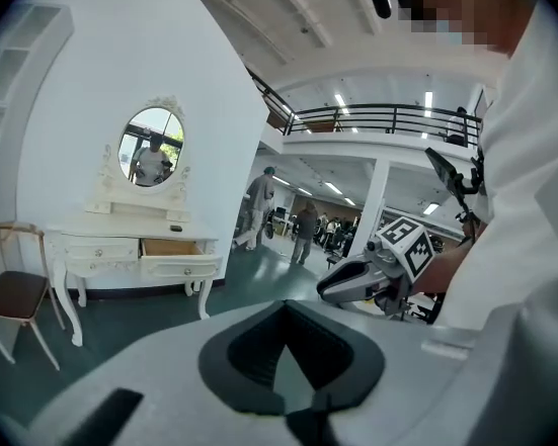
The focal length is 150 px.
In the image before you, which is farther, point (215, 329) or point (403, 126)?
point (403, 126)

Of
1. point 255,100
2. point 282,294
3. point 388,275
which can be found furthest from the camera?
point 282,294

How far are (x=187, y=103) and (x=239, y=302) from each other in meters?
1.876

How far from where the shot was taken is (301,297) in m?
1.936

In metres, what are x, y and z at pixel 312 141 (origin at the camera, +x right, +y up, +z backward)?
(0.671, 1.666, -2.855)

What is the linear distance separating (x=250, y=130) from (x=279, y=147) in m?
2.200

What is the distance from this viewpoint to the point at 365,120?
255.4 cm

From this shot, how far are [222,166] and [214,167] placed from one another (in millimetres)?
84

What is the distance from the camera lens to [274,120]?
325.7cm

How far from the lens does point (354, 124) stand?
2723 mm

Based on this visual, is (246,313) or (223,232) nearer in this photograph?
(246,313)

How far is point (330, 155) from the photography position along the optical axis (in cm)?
270.6

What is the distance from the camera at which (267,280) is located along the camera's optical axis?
215.1cm

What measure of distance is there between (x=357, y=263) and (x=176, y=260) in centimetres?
74.0

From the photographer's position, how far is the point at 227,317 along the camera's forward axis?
0.080 metres

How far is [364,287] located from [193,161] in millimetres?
1362

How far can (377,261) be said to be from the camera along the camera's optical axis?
0.217 m

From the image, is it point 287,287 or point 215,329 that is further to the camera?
point 287,287

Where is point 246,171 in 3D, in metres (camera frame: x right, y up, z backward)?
(-0.339, 0.544, -1.544)

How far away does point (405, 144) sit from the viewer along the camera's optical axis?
5.772 ft

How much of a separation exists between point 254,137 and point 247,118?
0.658 feet

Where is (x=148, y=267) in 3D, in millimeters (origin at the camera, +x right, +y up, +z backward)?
(-588, -196, -547)

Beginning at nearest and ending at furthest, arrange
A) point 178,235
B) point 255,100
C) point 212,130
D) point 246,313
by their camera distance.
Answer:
1. point 246,313
2. point 178,235
3. point 212,130
4. point 255,100
